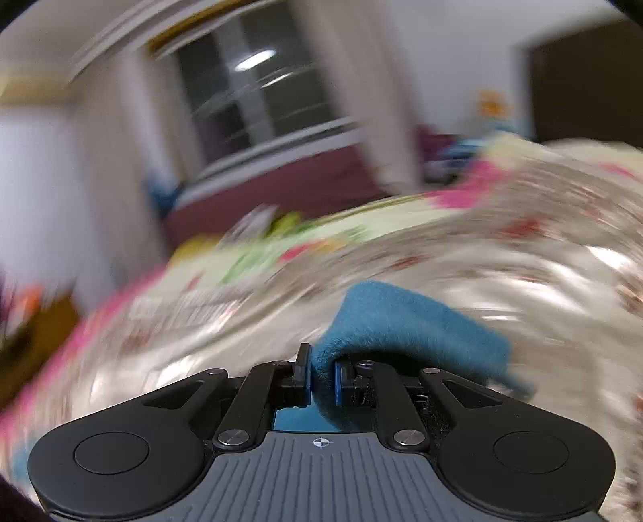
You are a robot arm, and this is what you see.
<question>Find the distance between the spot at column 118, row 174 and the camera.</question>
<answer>Roughly 182.2 centimeters.</answer>
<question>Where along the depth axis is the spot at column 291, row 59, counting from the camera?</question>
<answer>Roughly 188.8 centimeters.</answer>
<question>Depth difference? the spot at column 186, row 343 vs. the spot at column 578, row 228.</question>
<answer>Roughly 14.1 centimeters.</answer>
